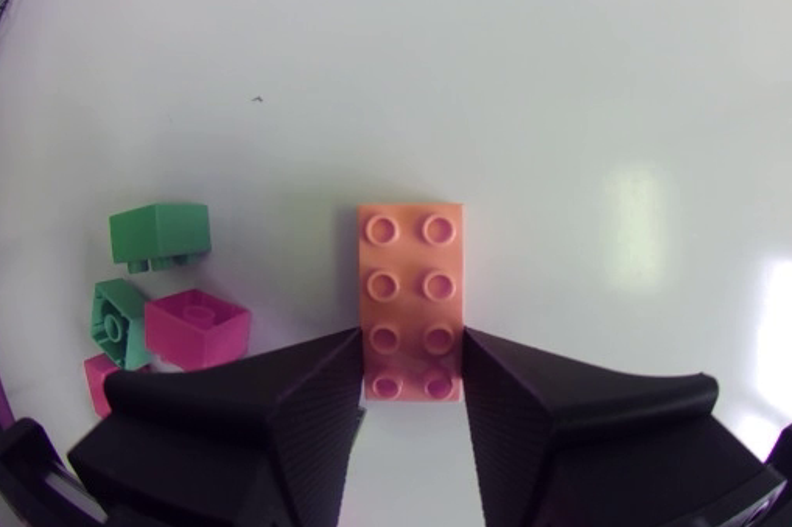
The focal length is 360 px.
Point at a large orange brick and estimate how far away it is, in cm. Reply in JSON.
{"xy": [411, 285], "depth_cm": 10.7}
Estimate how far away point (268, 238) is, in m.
0.125
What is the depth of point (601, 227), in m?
0.117
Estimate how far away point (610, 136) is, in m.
0.114
